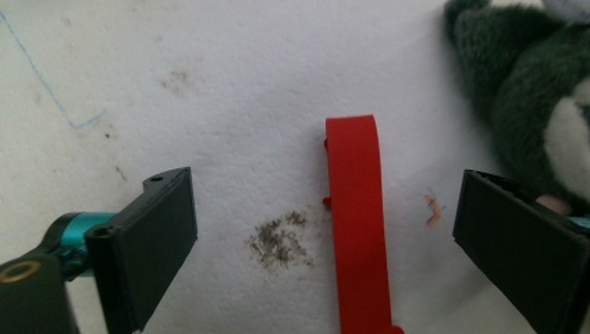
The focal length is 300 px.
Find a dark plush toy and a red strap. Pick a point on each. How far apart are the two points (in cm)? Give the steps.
Dark plush toy: pixel (523, 49), depth ≈ 9.5 cm
Red strap: pixel (355, 201), depth ≈ 9.9 cm
Gap across the image ≈ 7.2 cm
Depth gap = 9.9 - 9.5 = 0.4 cm
Straight-line distance = sqrt(gap across the image^2 + depth gap^2) = sqrt(7.2^2 + 0.4^2) = 7.2 cm
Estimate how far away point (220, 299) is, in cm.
10.2
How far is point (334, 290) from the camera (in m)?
0.103
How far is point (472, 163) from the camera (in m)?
0.113
